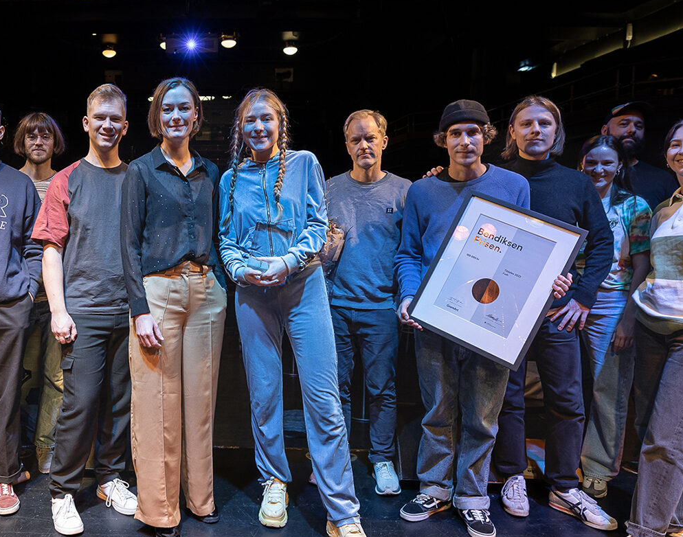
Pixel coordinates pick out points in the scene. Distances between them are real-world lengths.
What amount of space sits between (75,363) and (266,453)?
3.34 feet

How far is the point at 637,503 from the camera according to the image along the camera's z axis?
2.34 metres

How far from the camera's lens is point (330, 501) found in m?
2.23

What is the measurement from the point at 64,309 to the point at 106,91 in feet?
3.61

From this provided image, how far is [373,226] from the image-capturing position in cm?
276

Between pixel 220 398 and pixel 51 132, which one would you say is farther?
pixel 220 398

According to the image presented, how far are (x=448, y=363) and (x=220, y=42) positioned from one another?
30.8 ft

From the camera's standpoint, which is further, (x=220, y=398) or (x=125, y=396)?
(x=220, y=398)

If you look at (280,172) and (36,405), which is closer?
(280,172)

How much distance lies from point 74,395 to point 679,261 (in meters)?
2.90

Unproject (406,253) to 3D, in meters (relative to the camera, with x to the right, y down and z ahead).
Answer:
(0.34, -0.09, 2.56)

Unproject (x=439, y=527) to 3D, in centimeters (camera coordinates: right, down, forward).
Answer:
(47, 125, 245)

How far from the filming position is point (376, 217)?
2758mm

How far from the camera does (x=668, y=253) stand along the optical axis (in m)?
2.33

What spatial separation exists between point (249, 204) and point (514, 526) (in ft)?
6.68

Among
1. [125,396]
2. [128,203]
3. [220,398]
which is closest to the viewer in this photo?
[128,203]

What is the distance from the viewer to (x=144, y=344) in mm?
2049

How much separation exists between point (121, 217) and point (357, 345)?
154 centimetres

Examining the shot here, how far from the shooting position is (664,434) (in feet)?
7.41

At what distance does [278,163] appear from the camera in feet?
7.08

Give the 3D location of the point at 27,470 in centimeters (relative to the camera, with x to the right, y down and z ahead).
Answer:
(-186, 119, 277)

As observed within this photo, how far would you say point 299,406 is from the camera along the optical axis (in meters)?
4.08

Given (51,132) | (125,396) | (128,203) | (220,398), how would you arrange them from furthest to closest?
(220,398)
(51,132)
(125,396)
(128,203)
